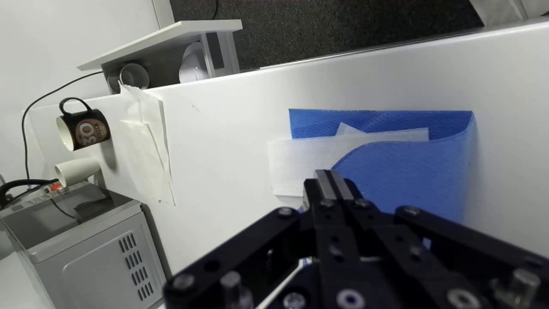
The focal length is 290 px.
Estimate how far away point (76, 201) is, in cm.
83.9
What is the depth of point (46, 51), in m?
1.309
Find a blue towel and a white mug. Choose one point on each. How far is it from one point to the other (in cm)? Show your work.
Blue towel: at (405, 173), depth ≈ 26.7 cm
White mug: at (75, 170), depth ≈ 86.5 cm
Gap across the image ≈ 69.7 cm
Depth gap = 86.5 - 26.7 = 59.8 cm
Straight-line distance = sqrt(gap across the image^2 + depth gap^2) = sqrt(69.7^2 + 59.8^2) = 91.8 cm
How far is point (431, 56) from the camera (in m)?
0.255
